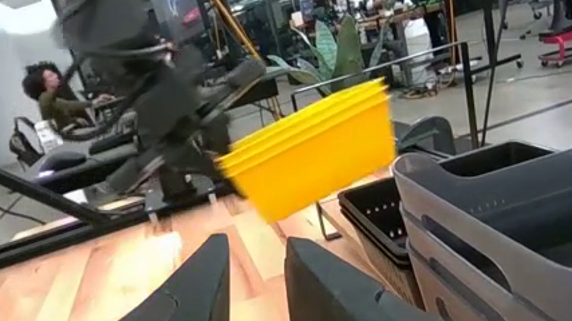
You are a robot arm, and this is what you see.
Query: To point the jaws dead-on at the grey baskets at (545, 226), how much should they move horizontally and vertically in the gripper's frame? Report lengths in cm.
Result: 17.4 cm right, 6.0 cm down.
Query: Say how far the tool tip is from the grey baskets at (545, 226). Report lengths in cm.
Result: 22.3 cm.
